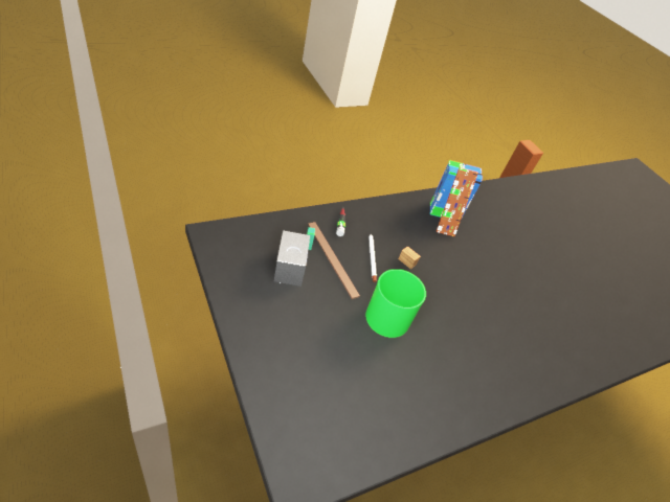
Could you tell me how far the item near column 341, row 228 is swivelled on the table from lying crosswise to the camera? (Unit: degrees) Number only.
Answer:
85
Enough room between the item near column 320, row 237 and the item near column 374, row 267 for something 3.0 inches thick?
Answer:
No.
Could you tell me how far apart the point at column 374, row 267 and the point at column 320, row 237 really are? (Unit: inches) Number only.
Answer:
5.5
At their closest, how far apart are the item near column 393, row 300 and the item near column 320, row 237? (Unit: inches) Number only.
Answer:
1.1
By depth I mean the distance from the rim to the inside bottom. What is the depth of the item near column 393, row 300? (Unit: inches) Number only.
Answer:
3.8
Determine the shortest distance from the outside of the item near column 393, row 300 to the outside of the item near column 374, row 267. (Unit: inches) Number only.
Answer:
1.8
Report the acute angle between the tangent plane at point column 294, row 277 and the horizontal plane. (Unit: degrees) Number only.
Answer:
90
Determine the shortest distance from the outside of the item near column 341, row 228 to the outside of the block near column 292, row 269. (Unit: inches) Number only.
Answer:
4.1
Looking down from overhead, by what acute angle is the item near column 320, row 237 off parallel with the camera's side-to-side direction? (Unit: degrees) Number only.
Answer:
64
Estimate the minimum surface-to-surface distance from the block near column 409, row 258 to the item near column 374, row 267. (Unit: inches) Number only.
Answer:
2.3
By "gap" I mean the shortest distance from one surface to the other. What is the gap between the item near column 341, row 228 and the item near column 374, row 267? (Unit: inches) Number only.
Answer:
2.4
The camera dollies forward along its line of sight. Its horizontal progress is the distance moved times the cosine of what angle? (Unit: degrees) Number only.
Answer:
46
